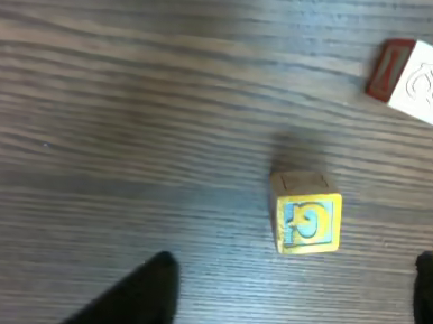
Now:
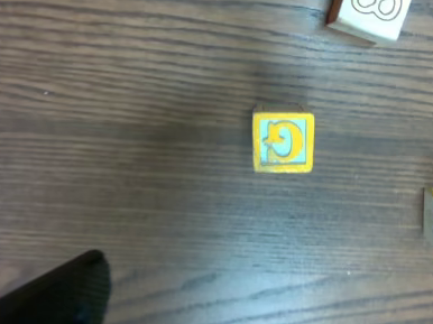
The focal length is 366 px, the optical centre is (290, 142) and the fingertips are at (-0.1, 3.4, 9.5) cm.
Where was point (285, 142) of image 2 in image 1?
[310, 223]
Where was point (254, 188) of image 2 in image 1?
[269, 252]
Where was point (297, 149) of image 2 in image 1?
[323, 230]
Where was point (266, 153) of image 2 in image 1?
[290, 234]
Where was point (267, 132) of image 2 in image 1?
[292, 214]
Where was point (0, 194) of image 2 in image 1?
out of view
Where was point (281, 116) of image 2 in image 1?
[306, 197]
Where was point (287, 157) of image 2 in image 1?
[312, 238]
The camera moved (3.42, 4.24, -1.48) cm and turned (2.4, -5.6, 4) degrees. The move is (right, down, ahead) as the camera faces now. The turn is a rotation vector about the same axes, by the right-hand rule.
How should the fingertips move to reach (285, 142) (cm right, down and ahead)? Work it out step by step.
Match in image 1: (310, 223)
Lens distortion: small
Corrected for the turn = (310, 223) rotated by (-2.4, 5.6, -4) degrees = (353, 237)
Shift in y = 237 - 142 = 95 px
Pixels from centre = 237 - 142 = 95 px
Depth = (focal length * move down - pixels from centre * move ahead) / shift = (366 * 4.24 - 95 * (-1.48)) / 95 = (1551.84 - (-140.6)) / 95 = 1692.44 / 95 = 17.8 cm
Right of the camera = (x - centre x) * depth / focal length = (285 - 290) * 17.8 / 366 = -0.2 cm
Down from the camera = (y - centre y) * depth / focal length = (142 - 142) * 17.8 / 366 = 0.0 cm
From the fingertips = (right, down, depth) - fingertips = (-0.2, 0.0, 17.8) - (-0.1, 3.4, 9.5) = (-0.1, -3.4, 8.3) cm
Between the fingers? no
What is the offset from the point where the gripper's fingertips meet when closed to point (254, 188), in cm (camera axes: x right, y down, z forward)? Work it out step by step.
Match in image 1: (269, 252)
Lens distortion: small
Corrected for the turn = (269, 252) rotated by (-2.4, 5.6, -4) degrees = (313, 269)
Shift in y = 269 - 188 = 81 px
Pixels from centre = 269 - 142 = 127 px
Depth = (focal length * move down - pixels from centre * move ahead) / shift = (366 * 4.24 - 127 * (-1.48)) / 81 = (1551.84 - (-187.96)) / 81 = 1739.8 / 81 = 21.5 cm
Right of the camera = (x - centre x) * depth / focal length = (254 - 290) * 21.5 / 366 = -2.1 cm
Down from the camera = (y - centre y) * depth / focal length = (188 - 142) * 21.5 / 366 = 2.7 cm
From the fingertips = (right, down, depth) - fingertips = (-2.1, 2.7, 21.5) - (-0.1, 3.4, 9.5) = (-2.0, -0.7, 12.0) cm
Between the fingers? no
